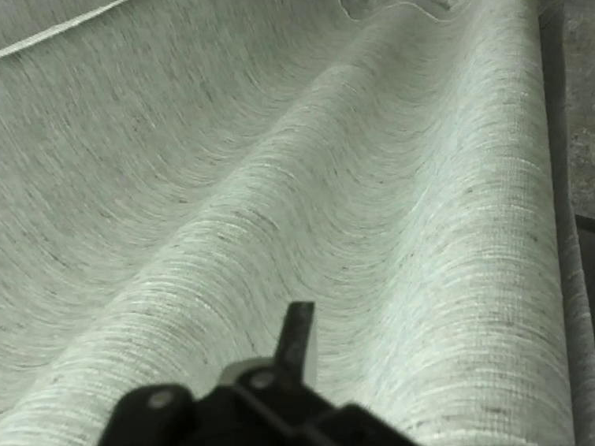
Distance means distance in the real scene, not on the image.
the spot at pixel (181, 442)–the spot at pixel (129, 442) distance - 1.0 cm
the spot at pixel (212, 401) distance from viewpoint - 11.7 cm
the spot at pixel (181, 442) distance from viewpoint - 10.6 cm
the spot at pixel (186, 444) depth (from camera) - 10.7 cm
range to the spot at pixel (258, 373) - 11.6 cm
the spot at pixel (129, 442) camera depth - 9.9 cm
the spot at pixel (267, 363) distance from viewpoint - 12.2 cm
